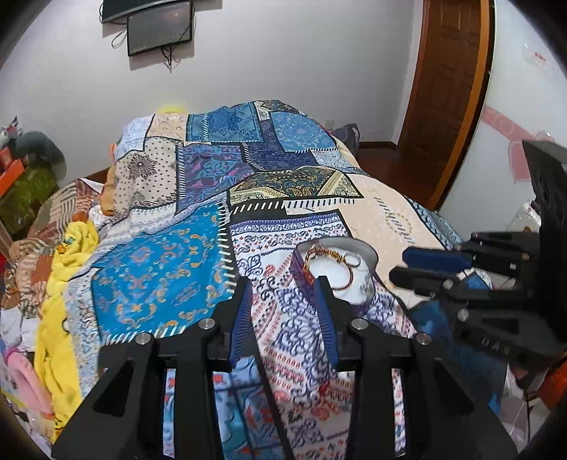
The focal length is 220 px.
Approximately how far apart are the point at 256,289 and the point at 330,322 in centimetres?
16.5

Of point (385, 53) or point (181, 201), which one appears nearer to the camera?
point (181, 201)

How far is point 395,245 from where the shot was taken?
0.306 meters

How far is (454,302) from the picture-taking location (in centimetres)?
9.3

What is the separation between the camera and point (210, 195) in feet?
1.402

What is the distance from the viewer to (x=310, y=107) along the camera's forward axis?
4.939 feet

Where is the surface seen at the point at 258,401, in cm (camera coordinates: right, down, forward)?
(-2.4, 15.7, 15.0)

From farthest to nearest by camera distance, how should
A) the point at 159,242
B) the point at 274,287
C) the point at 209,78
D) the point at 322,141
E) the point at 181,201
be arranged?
the point at 209,78, the point at 322,141, the point at 181,201, the point at 159,242, the point at 274,287

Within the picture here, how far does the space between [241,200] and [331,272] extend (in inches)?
6.97

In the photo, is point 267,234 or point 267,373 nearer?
point 267,373

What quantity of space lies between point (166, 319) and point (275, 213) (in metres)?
0.204

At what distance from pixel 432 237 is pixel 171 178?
0.612 meters

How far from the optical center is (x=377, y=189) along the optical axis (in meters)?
0.411

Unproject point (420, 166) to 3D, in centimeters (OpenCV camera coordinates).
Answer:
(129.4, -58.3, 172.0)

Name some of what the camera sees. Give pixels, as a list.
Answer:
- wooden door (450, 88)
- bracelet (329, 253)
- yellow cloth (67, 268)

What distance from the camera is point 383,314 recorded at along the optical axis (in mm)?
211

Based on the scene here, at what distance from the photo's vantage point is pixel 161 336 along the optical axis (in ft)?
0.568

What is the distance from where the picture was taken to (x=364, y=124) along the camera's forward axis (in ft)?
5.837
